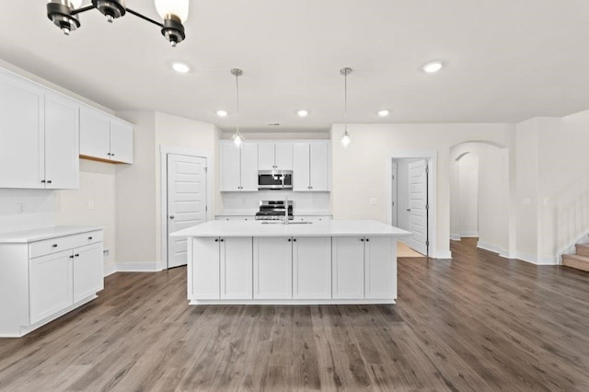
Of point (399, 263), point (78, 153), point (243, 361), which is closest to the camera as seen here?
point (243, 361)

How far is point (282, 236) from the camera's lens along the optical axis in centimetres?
284

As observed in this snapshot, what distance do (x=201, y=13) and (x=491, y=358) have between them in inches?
140

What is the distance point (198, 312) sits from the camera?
9.63 feet

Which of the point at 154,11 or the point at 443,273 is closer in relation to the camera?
the point at 154,11

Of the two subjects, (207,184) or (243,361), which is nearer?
(243,361)

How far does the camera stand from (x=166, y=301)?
3.24 metres

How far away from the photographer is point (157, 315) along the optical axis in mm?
2873

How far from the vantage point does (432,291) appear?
354 cm

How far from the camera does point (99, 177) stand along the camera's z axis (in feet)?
13.6

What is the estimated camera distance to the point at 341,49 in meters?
2.60

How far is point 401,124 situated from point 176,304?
194 inches

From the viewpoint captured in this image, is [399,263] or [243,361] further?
[399,263]

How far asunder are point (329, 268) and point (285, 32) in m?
2.42

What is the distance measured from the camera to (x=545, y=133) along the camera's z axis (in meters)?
4.91

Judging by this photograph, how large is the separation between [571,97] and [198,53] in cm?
515

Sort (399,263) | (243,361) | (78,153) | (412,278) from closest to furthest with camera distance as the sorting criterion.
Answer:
(243,361) → (78,153) → (412,278) → (399,263)

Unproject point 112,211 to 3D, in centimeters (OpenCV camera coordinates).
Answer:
(-301, 25, 440)

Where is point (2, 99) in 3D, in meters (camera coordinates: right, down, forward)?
(-2.76, -0.91, 2.51)

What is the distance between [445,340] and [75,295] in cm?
380

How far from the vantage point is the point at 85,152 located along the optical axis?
137 inches

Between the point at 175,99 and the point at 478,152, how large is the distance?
7.00 meters

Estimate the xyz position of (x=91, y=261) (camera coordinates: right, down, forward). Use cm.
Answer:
(-242, 79, 318)
